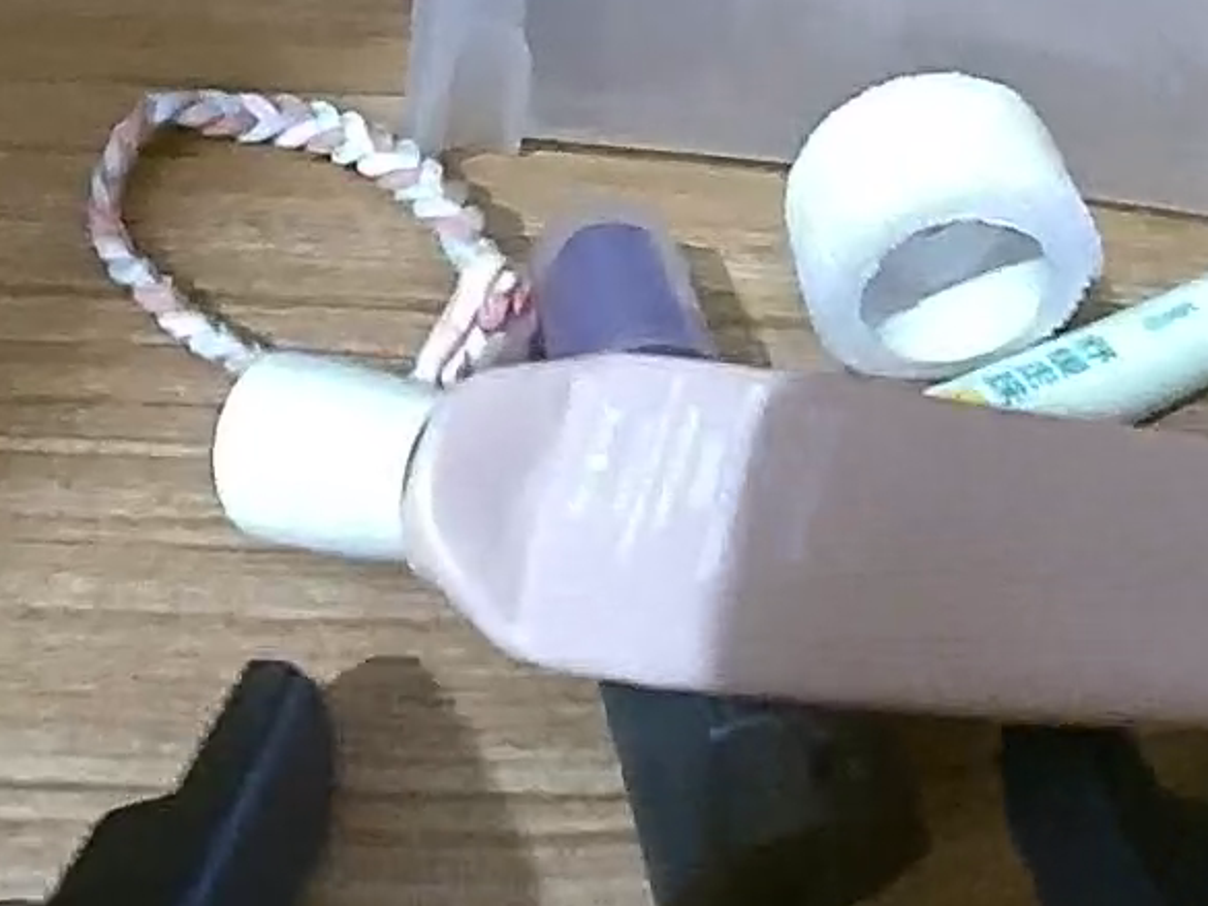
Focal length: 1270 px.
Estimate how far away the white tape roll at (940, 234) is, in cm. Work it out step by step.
True span ~ 3.7 cm
Opposite edges: (799, 279), (1064, 168)
Apparent span = sqrt((1064 - 799)**2 + (279 - 168)**2) = 287 px
Distance = focal length * true span / apparent span = 1270 * 3.7 / 287 = 16.4 cm
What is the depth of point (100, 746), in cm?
11.9
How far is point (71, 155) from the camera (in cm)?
17.2
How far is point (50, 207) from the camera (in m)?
0.165
